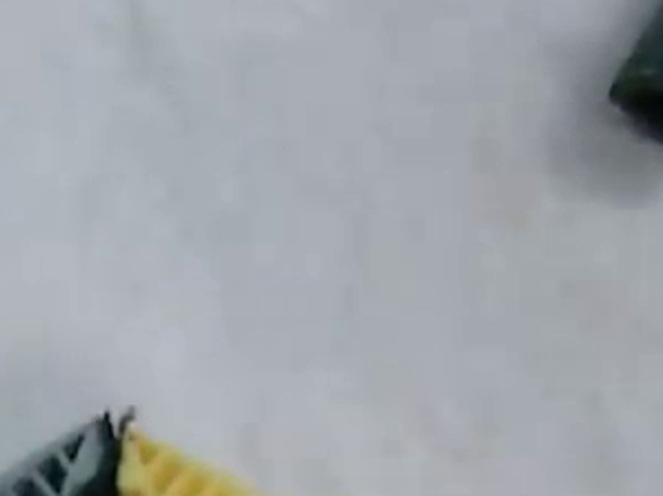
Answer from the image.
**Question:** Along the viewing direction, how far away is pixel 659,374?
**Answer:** That's 14.7 centimetres.

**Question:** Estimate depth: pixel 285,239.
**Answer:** It's about 15.1 centimetres away.

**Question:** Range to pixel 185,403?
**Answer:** Roughly 14.4 centimetres.

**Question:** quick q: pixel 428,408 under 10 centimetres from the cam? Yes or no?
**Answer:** No

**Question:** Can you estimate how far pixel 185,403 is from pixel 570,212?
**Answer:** My estimate is 6.2 centimetres.

